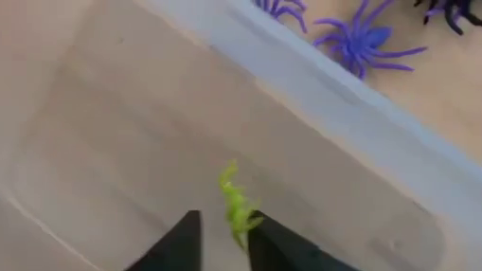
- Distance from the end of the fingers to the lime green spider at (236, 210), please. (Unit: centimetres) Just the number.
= 1
